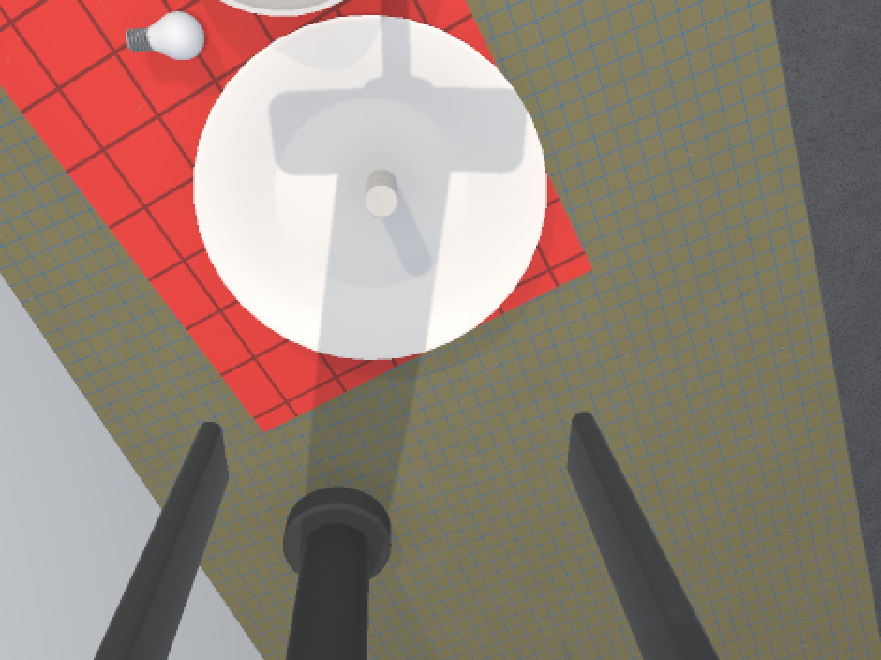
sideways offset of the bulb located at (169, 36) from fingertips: 12.9cm left
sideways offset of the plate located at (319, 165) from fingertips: 4.7cm left
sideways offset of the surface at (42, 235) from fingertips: 24.4cm left
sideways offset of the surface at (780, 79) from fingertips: 25.6cm right
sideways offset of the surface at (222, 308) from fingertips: 12.3cm left
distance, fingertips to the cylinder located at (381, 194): 26.6cm
